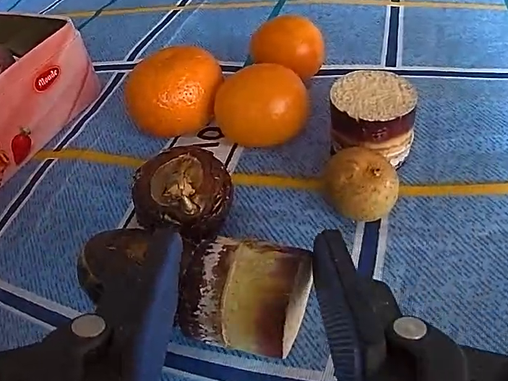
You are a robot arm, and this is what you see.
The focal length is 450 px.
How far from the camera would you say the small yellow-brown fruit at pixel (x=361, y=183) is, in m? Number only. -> 0.141
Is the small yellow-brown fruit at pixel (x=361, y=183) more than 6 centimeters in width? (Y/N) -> N
